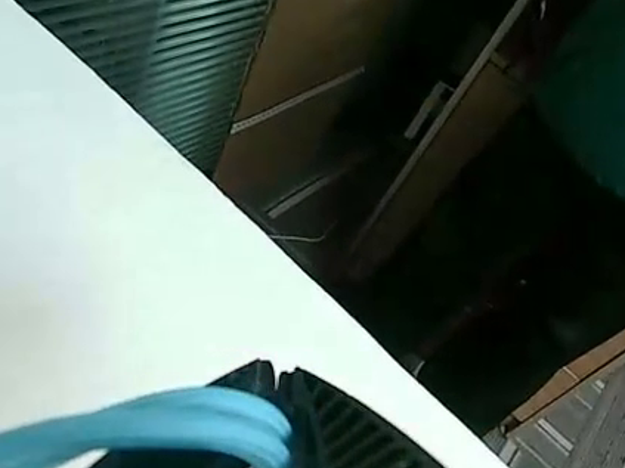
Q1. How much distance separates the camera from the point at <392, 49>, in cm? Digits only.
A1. 144.3

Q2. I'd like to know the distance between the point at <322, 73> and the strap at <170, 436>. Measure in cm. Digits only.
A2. 121.9

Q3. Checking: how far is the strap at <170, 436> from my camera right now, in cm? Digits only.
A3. 10.5

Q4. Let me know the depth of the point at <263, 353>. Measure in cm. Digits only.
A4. 40.3

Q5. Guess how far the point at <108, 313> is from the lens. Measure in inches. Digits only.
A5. 15.1

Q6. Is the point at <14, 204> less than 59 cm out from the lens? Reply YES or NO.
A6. YES

